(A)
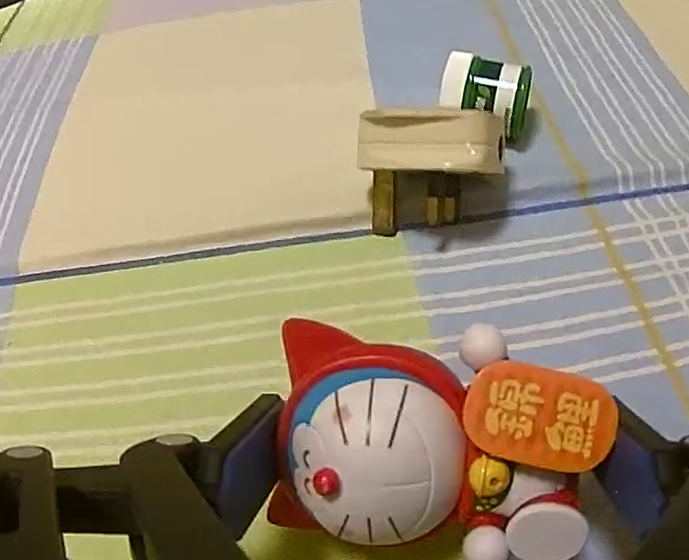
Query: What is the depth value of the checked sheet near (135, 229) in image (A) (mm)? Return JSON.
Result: {"value_mm": 254}
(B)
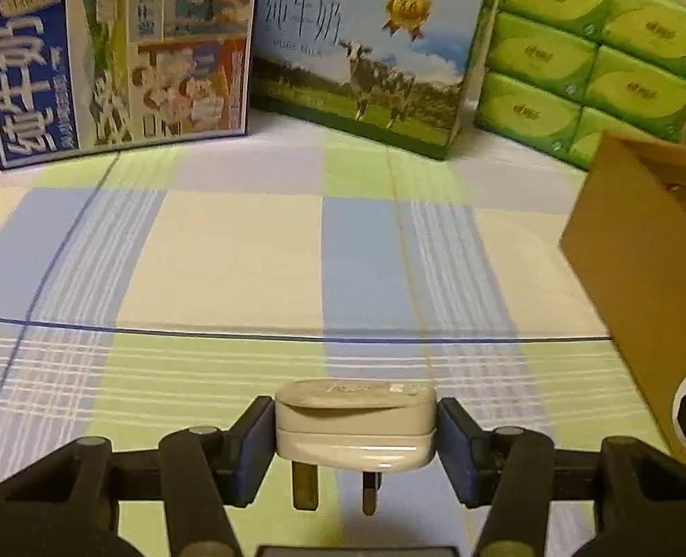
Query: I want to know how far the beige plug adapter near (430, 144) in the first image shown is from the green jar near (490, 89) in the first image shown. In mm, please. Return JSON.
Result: {"value_mm": 51}
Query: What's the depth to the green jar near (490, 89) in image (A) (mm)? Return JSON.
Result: {"value_mm": 253}
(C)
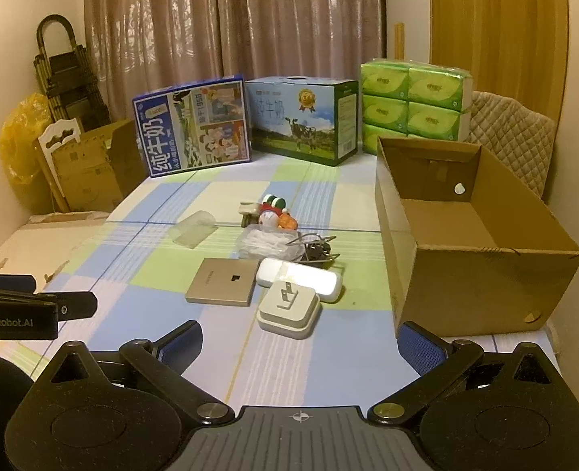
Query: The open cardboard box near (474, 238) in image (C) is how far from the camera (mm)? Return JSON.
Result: {"value_mm": 456}
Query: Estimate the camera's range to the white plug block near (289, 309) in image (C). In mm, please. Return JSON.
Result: {"value_mm": 336}
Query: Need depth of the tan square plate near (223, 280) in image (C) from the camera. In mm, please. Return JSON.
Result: {"value_mm": 411}
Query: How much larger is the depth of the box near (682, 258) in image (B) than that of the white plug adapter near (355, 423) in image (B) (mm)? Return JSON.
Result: {"value_mm": 163}
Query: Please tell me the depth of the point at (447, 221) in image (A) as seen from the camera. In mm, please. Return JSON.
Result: {"value_mm": 245}
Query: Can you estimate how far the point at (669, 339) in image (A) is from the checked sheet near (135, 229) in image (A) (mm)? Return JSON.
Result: {"value_mm": 195}
